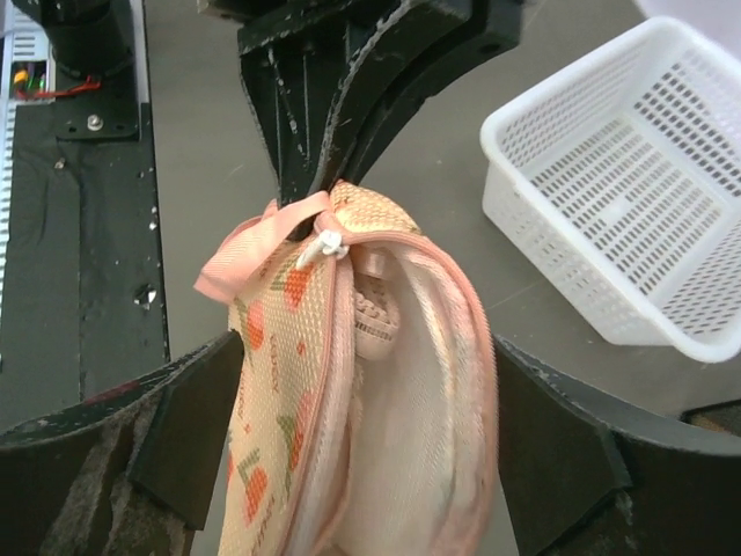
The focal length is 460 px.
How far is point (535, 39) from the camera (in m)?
0.613
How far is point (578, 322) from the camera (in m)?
0.440
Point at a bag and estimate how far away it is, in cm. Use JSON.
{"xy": [364, 425], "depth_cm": 14.1}
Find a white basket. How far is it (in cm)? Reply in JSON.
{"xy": [614, 180], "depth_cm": 52.0}
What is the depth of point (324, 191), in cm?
17.6
